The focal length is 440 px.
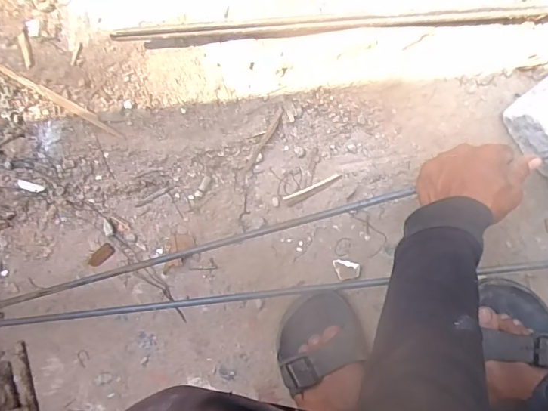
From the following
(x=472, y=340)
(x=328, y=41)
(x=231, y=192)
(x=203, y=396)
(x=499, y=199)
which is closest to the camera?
(x=203, y=396)

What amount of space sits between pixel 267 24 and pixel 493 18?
259mm

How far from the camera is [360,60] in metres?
0.526

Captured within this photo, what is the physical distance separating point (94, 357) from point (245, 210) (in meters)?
0.285

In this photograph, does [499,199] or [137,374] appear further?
[137,374]

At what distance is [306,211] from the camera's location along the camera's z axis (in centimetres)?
57.7

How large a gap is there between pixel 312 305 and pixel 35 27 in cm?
47.8

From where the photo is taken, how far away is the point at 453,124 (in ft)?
1.814

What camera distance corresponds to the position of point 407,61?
0.529m

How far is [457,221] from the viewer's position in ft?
1.359

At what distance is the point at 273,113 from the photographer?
55.8 centimetres

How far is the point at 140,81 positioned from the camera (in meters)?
0.547

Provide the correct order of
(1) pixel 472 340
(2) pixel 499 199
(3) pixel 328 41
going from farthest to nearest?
(3) pixel 328 41, (2) pixel 499 199, (1) pixel 472 340

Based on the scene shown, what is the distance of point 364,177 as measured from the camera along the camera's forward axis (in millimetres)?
559

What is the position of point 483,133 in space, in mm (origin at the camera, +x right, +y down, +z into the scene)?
(261, -90, 546)

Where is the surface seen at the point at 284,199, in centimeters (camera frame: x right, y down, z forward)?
(1.4, -0.8, 56.5)

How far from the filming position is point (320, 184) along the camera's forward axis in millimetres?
567

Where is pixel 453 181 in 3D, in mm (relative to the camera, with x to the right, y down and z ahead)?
(174, -23, 425)

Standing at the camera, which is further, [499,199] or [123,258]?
[123,258]

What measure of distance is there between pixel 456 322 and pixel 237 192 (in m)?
0.328

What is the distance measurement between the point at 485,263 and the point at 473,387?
0.285 metres

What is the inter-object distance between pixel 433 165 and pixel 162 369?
43.2 cm

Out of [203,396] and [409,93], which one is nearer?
[203,396]
